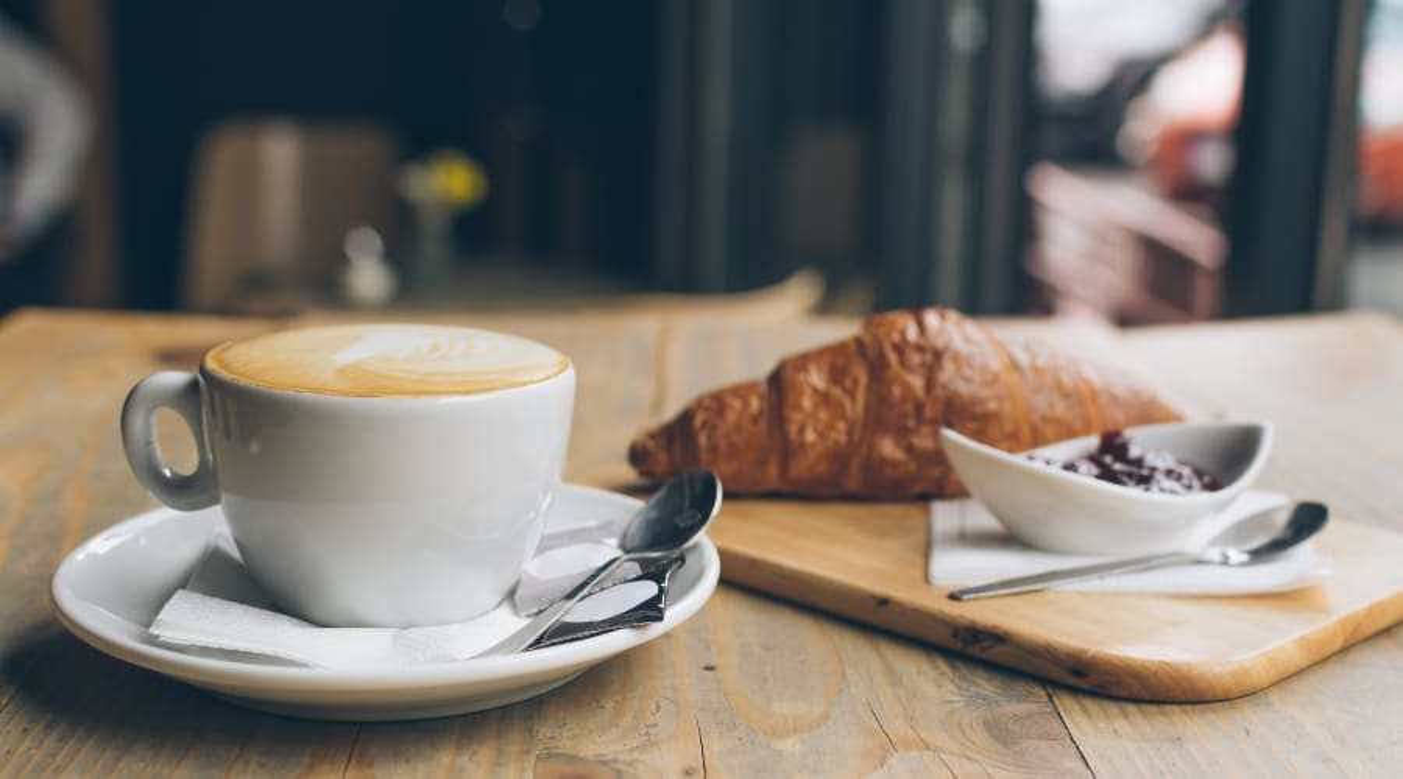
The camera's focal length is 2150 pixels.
Which is the far one, the silver spoon near (1212, 553) or the croissant?
A. the silver spoon
B. the croissant
B
What's the depth of the white coffee cup in this frame?
A. 0.487 m
B. 0.739 m
C. 0.211 m
D. 0.321 m
A
Whats the length of the croissant
A. 0.076 m
B. 0.162 m
B
